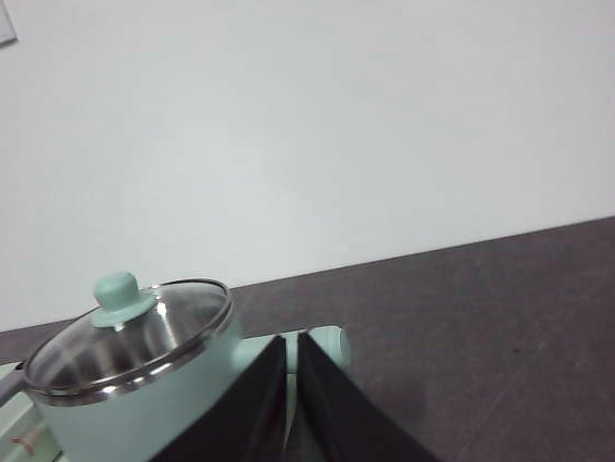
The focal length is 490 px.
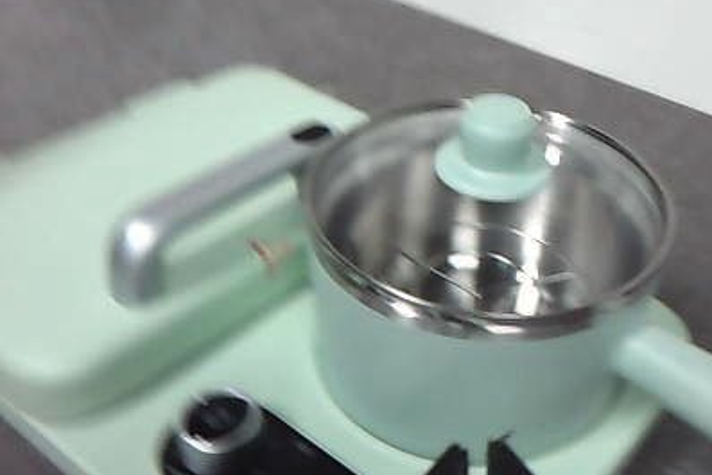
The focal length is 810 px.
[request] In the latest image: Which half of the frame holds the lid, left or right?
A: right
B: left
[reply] A: right
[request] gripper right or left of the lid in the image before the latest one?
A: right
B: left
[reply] A: right
